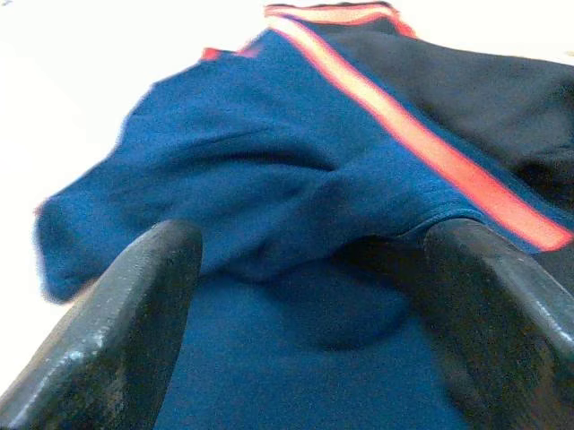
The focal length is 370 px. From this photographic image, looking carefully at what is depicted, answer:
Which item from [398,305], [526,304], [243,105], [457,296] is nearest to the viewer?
[526,304]

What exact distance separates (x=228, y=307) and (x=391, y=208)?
0.248 feet

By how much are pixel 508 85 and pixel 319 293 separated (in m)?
0.137

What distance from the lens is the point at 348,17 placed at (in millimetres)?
292

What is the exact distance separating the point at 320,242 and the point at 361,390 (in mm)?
51

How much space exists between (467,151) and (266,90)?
0.327 feet

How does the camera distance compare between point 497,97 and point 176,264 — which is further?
point 497,97

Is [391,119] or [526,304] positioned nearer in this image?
[526,304]

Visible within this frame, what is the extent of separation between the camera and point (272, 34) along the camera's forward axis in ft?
0.673

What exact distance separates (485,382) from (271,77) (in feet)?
0.515

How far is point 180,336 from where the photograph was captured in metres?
0.085

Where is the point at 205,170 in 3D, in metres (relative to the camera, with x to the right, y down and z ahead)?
(-0.034, -0.017, 0.147)

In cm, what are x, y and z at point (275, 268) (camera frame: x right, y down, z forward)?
(-0.6, 2.2, 14.3)

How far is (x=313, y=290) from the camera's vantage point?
0.142m

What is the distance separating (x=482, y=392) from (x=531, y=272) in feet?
0.089

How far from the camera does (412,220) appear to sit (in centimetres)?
10.0

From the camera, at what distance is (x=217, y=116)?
0.155 meters

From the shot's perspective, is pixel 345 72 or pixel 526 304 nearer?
pixel 526 304

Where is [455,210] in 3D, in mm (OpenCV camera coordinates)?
(44, -1, 97)

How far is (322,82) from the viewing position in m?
0.188

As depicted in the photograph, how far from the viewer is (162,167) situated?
0.146 meters

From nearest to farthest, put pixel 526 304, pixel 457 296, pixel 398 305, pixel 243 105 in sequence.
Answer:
1. pixel 526 304
2. pixel 457 296
3. pixel 398 305
4. pixel 243 105

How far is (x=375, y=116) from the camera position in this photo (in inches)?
7.13
